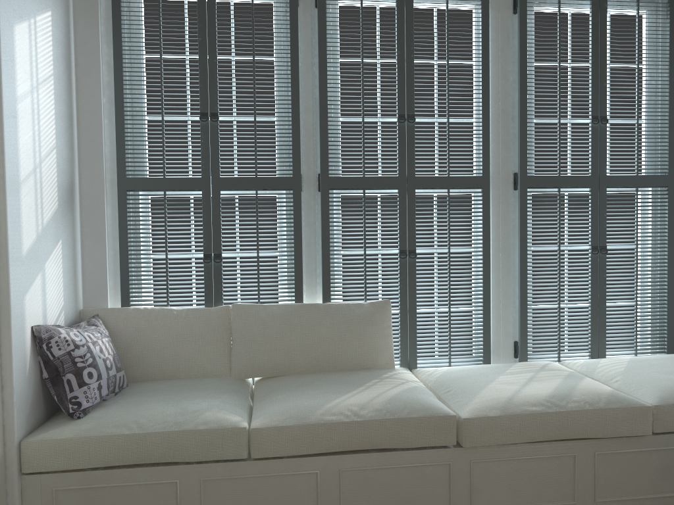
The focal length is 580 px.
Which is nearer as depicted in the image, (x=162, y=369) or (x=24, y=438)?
(x=24, y=438)

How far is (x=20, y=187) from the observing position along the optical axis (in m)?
2.06

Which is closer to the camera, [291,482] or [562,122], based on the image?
[291,482]

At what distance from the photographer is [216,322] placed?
2.73 m

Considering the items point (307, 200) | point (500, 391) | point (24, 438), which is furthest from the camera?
point (307, 200)

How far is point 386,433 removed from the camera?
2.16 metres

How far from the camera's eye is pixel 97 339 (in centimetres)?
239

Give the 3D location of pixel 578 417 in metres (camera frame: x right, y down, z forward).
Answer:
(0.92, 0.63, 2.23)

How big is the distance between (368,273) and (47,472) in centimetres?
159

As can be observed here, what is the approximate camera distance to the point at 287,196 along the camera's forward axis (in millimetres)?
2905

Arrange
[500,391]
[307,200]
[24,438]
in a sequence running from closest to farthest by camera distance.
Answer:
[24,438] < [500,391] < [307,200]

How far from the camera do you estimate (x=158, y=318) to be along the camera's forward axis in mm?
2703

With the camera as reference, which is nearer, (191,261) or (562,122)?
(191,261)

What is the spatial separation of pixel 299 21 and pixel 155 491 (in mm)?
2189

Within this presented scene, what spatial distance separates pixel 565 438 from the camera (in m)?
2.24

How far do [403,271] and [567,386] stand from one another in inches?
36.3

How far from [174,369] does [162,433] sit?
61cm

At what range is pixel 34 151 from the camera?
86.7 inches

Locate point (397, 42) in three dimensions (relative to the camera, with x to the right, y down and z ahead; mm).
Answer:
(296, -1034, 2869)

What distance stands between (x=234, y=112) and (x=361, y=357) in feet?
4.39

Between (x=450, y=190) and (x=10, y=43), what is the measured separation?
2.04 metres

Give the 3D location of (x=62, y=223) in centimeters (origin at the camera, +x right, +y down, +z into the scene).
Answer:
(-117, -12, 249)

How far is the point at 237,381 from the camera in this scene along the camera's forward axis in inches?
104
